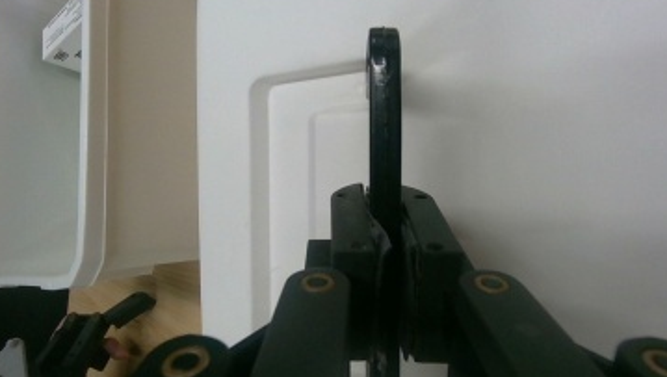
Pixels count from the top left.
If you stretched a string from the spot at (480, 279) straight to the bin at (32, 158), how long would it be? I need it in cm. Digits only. 39.0
